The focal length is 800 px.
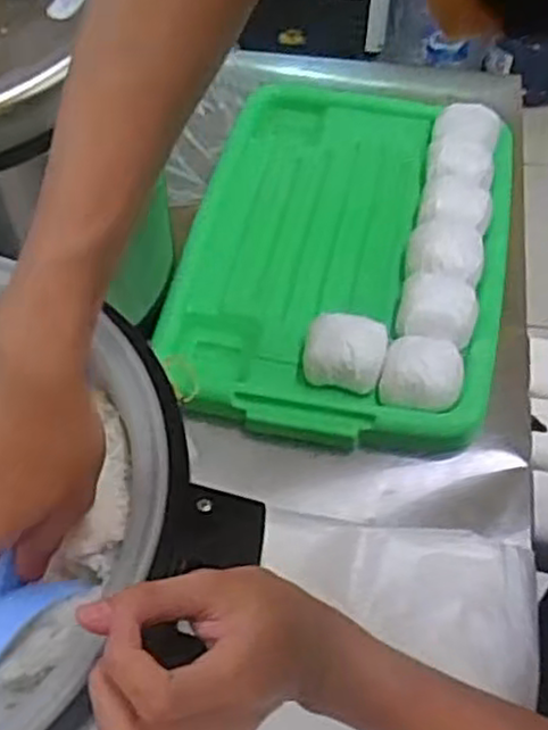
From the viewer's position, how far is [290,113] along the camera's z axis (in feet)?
3.494

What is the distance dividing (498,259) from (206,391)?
0.358 metres

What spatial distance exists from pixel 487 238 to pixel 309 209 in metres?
0.210

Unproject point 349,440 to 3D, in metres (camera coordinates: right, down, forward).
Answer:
(0.076, 0.076, 0.801)

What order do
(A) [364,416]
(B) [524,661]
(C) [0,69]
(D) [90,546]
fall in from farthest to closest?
(A) [364,416] → (B) [524,661] → (C) [0,69] → (D) [90,546]

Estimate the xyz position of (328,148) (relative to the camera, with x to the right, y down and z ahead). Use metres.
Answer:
(0.066, -0.264, 0.999)

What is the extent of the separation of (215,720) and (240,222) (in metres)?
0.706

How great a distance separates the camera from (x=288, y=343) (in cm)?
88.4

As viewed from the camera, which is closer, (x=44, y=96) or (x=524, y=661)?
(x=44, y=96)

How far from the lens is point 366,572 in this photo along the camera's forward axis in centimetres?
70.4

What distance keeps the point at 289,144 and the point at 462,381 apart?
39.5 cm

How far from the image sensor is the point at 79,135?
1.026 feet

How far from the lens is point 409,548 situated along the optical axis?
721mm

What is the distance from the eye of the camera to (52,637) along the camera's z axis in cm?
37.4

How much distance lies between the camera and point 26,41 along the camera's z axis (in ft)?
1.961

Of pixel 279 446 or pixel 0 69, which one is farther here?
pixel 279 446

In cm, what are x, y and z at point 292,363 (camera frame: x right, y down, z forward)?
(1.9, -0.1, 82.9)

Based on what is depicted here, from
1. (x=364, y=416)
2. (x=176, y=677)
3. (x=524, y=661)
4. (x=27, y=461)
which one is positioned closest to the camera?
(x=176, y=677)

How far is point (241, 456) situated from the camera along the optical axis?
32.56 inches

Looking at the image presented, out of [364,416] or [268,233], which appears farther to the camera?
[268,233]

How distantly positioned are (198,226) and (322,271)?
0.496 feet

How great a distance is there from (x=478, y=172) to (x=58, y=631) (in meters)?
0.729

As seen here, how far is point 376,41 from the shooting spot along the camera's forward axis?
7.778 ft
